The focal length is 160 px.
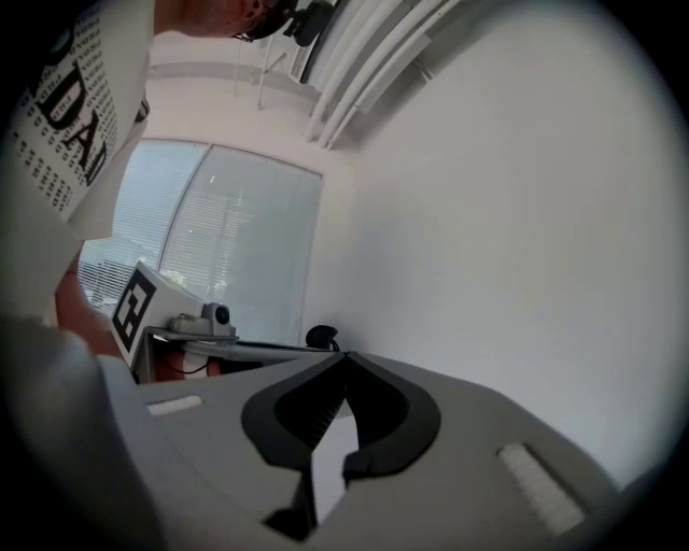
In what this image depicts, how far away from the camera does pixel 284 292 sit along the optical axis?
1.132m

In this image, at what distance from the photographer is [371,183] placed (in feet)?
3.721

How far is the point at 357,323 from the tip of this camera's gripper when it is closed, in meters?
0.954

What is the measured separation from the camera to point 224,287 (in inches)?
37.25

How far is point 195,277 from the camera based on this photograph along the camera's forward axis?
860mm

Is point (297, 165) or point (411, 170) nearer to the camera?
point (411, 170)

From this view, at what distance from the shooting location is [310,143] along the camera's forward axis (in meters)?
1.345

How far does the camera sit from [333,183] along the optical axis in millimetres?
1406

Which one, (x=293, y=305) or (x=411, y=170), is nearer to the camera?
(x=411, y=170)

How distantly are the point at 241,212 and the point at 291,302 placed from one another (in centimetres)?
76.7

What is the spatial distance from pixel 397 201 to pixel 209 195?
131.8 centimetres

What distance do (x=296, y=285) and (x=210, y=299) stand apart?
61.1 cm

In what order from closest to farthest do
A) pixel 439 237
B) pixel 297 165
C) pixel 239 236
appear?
pixel 439 237, pixel 239 236, pixel 297 165

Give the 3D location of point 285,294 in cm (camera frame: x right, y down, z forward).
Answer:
(-43.4, 15.8, 113.4)

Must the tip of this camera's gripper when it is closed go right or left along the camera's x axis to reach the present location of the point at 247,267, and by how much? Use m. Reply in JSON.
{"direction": "left", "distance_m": 0.677}

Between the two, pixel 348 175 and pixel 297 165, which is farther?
pixel 348 175

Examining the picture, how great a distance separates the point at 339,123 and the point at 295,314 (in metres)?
1.663

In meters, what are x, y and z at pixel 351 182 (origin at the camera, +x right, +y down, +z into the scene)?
(0.059, -0.900, 1.498)

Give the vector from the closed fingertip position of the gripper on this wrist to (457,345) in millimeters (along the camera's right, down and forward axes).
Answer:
(373, 189, 341)

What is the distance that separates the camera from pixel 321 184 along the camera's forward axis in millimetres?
1349

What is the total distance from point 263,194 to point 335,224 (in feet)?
2.096

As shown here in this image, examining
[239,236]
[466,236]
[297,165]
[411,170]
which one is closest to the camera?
[466,236]

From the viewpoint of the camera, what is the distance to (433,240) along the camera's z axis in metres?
0.609

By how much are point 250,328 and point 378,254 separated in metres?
0.984

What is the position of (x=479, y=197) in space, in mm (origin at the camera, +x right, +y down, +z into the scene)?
(459, -258, 434)

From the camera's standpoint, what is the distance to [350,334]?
3.524 feet

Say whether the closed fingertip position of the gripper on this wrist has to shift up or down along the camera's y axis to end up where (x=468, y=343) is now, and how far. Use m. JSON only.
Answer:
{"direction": "down", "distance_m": 0.170}
